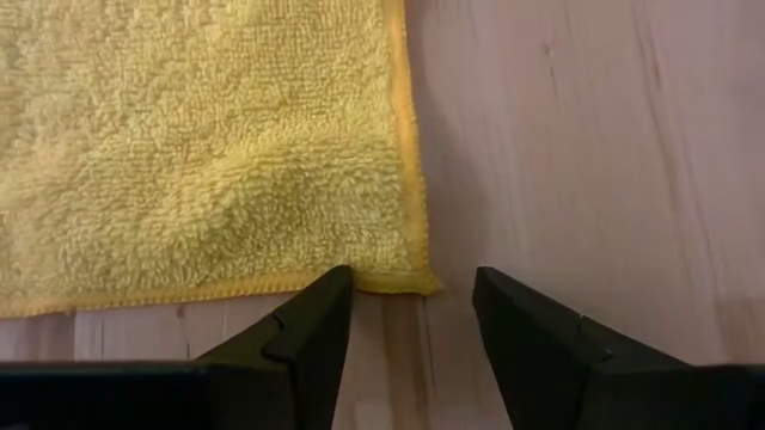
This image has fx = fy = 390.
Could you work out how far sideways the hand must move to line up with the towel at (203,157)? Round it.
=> 2 inches to the left.
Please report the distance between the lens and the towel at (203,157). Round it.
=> 4 inches.
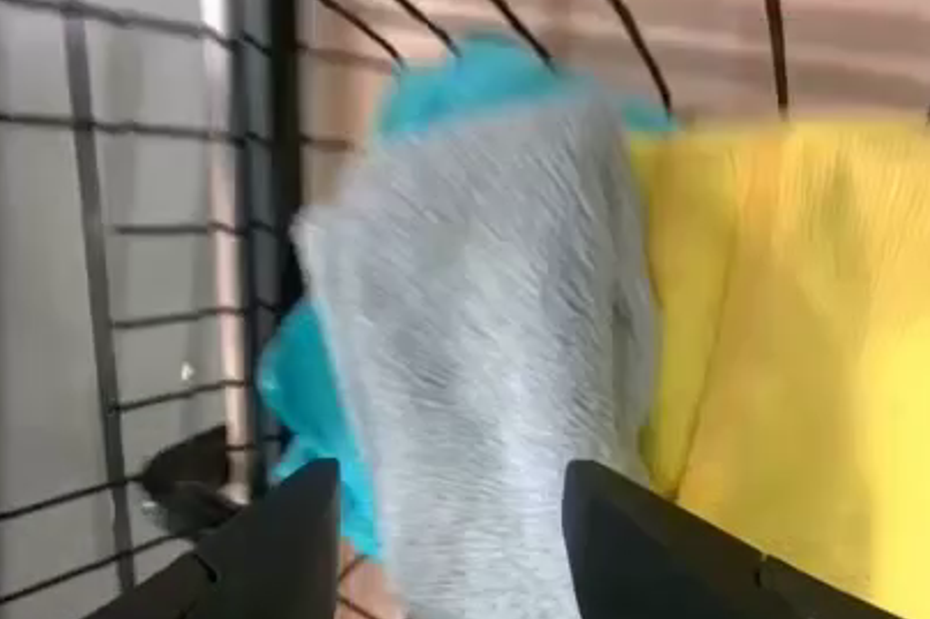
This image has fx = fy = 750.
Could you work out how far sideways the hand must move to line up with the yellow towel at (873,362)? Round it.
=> 4 inches to the right.
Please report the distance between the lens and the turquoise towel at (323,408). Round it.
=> 9 inches.
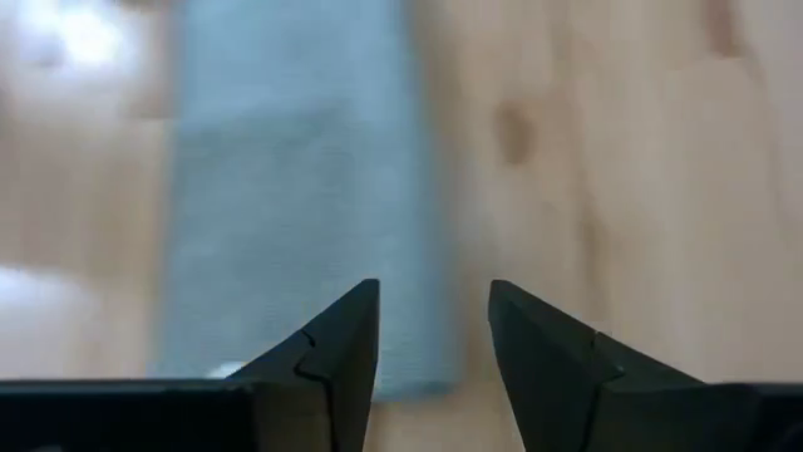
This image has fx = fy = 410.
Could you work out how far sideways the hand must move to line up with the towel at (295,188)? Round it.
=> 3 inches to the left.
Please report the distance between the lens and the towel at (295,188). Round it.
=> 8 inches.
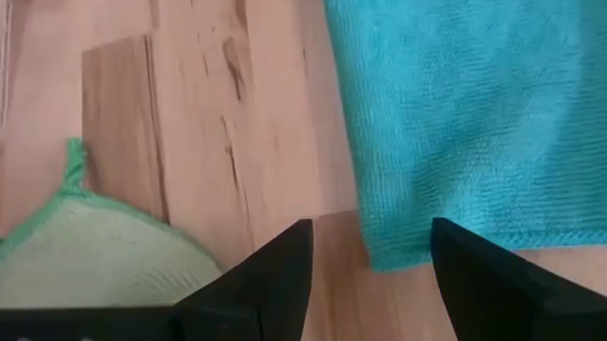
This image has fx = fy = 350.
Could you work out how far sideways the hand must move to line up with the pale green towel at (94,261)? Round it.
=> 5 inches to the left.
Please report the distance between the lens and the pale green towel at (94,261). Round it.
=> 6 inches.
